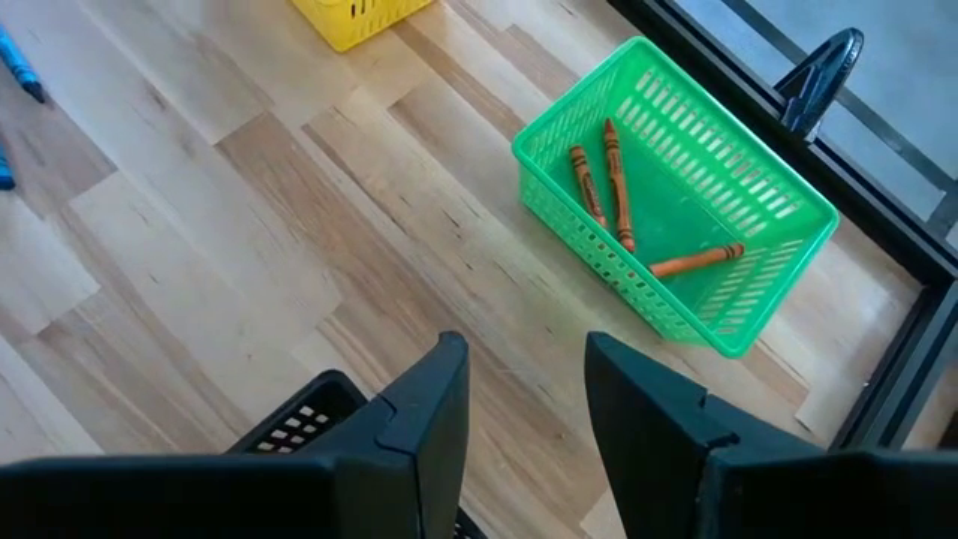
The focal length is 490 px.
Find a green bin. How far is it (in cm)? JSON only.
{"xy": [677, 190], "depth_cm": 31.3}
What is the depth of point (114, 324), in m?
0.239
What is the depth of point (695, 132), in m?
0.287
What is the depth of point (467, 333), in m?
0.268
